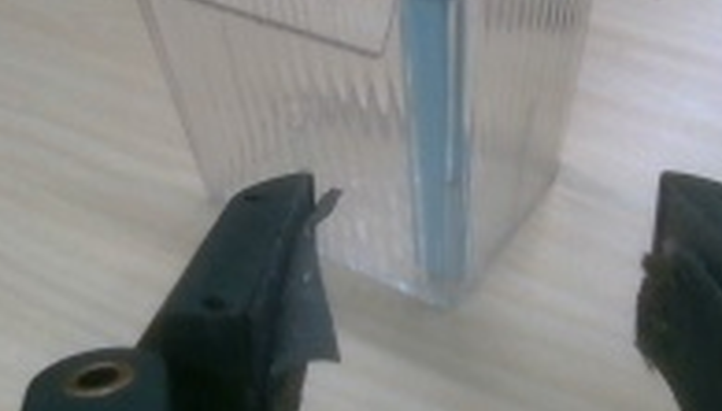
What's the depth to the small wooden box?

No small wooden box in view, so I can't say.

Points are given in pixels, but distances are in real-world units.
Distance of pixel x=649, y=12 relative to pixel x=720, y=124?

roughly 3.1in

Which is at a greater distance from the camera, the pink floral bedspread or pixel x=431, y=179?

I don't see the pink floral bedspread anywhere in the frame.

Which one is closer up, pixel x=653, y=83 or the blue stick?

the blue stick

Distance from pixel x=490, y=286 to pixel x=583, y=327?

roughly 1.2in

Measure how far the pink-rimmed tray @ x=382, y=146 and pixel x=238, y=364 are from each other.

This photo doesn't show any pink-rimmed tray.

